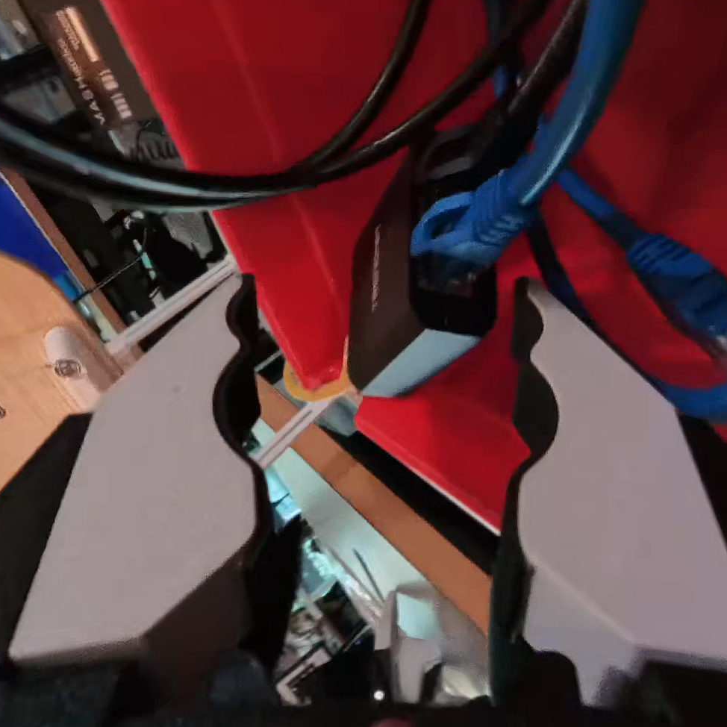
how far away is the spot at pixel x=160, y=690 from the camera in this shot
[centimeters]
about 6.7cm
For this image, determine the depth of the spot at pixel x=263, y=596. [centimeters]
about 8.0cm
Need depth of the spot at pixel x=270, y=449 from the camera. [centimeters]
about 47.4cm
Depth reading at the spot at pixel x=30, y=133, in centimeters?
about 11.9cm
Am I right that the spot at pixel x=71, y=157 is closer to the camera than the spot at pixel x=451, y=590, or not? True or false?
true
